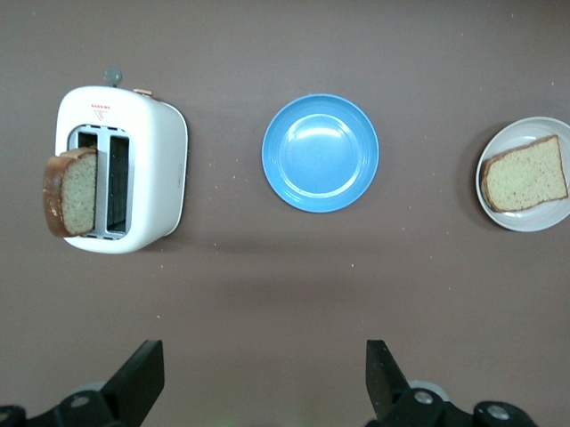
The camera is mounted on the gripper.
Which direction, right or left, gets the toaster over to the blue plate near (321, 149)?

right

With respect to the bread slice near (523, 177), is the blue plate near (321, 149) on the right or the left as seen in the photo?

left

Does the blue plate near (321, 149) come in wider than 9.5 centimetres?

Yes

